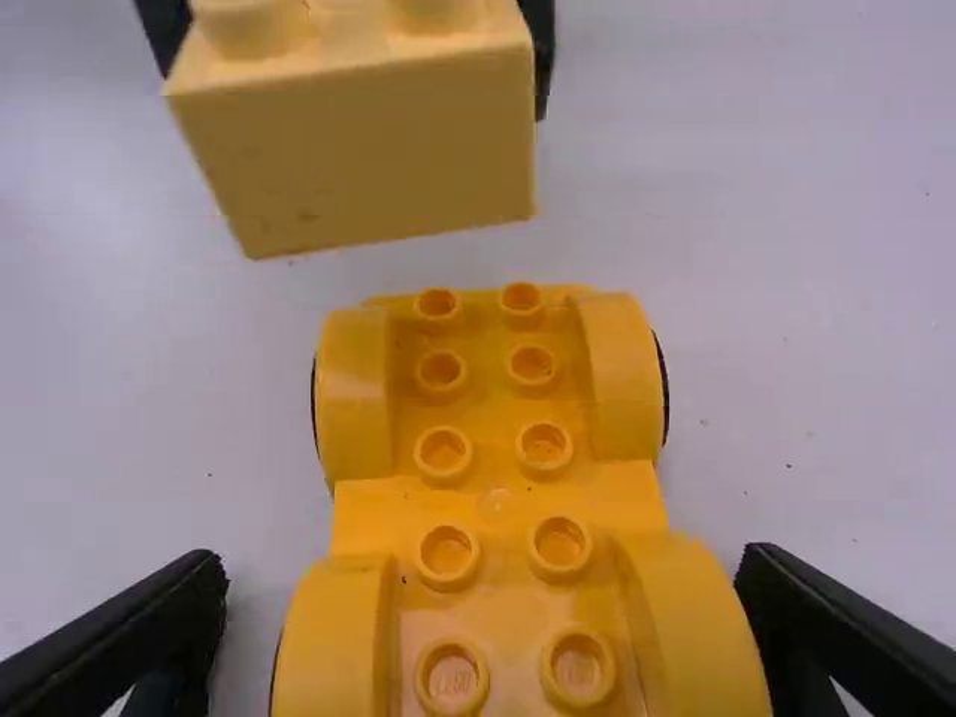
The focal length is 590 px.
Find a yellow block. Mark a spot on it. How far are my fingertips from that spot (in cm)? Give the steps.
Where the fingertips would meet: at (484, 580), depth ≈ 9.5 cm
Yellow block: at (344, 123), depth ≈ 5.3 cm
Ahead = object depth - fingertip depth = 5.3 - 9.5 = -4.2 cm
Right of the fingertips ≈ -1.3 cm
Down from the fingertips ≈ -5.7 cm
Distance = sqrt(ahead^2 + right^2 + down^2) = sqrt((-4.2)^2 + (-1.3)^2 + (-5.7)^2) = 7.2 cm
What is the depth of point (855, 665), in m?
0.065
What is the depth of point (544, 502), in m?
0.083
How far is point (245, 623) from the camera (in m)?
0.101
